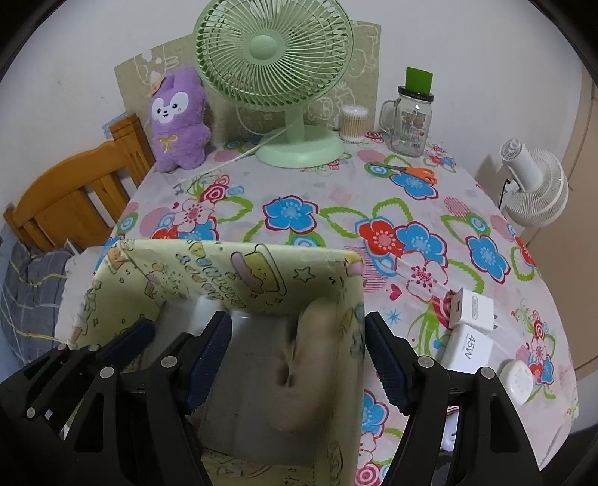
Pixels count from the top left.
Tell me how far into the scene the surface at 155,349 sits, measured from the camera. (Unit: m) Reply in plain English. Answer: The range from the camera to the surface at 155,349 is 0.180 m.
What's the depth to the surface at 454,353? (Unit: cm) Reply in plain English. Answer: The depth of the surface at 454,353 is 15.2 cm.
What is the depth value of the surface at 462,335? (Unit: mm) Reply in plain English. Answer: From the viewpoint of this photo, the surface at 462,335 is 159 mm away.
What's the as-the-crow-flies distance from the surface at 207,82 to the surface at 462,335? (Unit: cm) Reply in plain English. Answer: A straight line from the surface at 207,82 to the surface at 462,335 would be 44.0 cm long.
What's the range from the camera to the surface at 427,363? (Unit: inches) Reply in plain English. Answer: From the lens, the surface at 427,363 is about 2.7 in away.
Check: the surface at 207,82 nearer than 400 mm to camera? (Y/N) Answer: Y
